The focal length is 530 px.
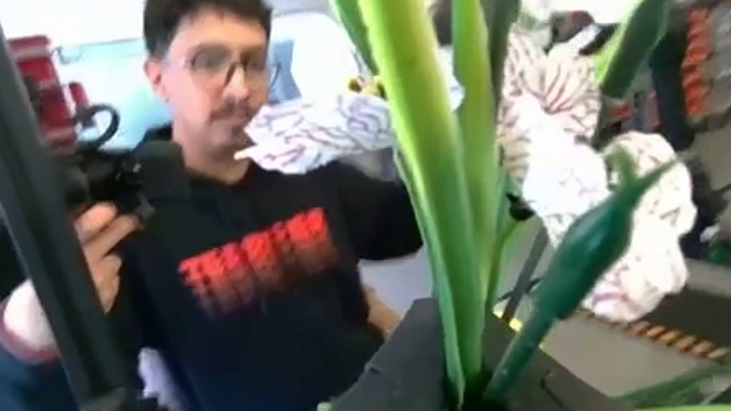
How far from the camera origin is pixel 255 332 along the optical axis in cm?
77.1

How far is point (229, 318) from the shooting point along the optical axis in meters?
0.76

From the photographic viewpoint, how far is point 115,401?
8.98 inches

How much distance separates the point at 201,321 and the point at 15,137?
1.911 feet

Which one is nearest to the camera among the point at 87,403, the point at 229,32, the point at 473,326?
the point at 473,326

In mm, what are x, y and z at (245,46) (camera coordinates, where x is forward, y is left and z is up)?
(690, 151, 200)

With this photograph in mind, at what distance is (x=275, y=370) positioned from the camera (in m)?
0.78

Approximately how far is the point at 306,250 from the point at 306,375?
0.19 metres

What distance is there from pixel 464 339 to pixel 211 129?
27.04 inches

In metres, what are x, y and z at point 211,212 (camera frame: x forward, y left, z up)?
(0.759, 0.218, -0.011)

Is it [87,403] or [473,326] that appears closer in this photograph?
[473,326]

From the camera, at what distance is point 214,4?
68.2 centimetres

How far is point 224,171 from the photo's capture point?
758mm

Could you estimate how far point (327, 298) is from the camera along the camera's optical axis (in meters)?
0.80

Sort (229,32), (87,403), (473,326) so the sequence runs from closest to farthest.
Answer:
1. (473,326)
2. (87,403)
3. (229,32)

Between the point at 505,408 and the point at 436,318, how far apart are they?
2.8 cm

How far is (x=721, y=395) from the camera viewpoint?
1.815 ft

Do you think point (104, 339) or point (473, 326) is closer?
point (473, 326)

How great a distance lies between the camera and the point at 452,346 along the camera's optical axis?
3.08 inches

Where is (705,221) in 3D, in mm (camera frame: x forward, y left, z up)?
(887, -584, -27)

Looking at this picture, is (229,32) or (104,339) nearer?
(104,339)

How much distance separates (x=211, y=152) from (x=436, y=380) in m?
0.71
